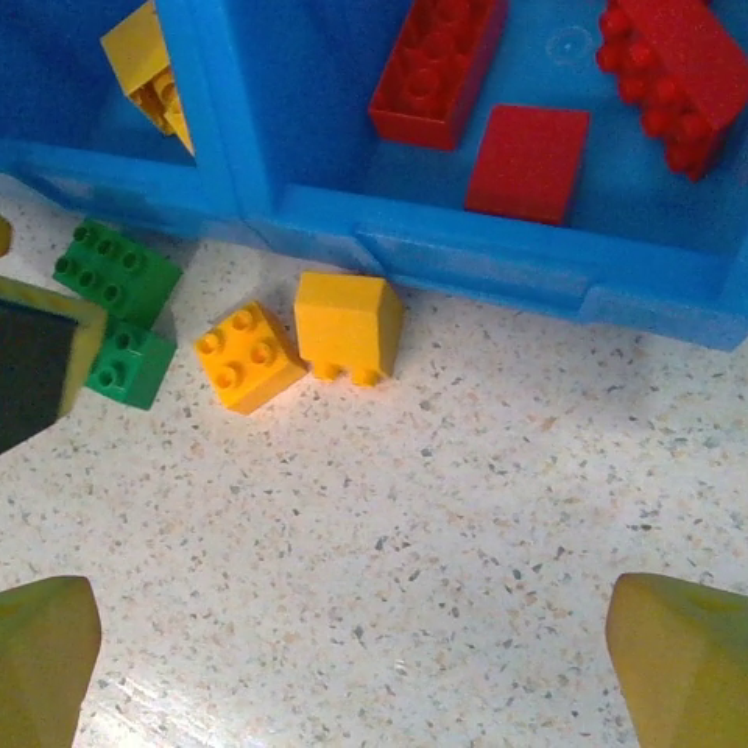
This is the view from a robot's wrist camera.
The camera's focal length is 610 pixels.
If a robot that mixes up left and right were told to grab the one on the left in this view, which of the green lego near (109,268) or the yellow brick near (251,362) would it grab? The yellow brick.
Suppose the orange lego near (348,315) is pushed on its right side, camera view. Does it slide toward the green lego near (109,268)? Yes.
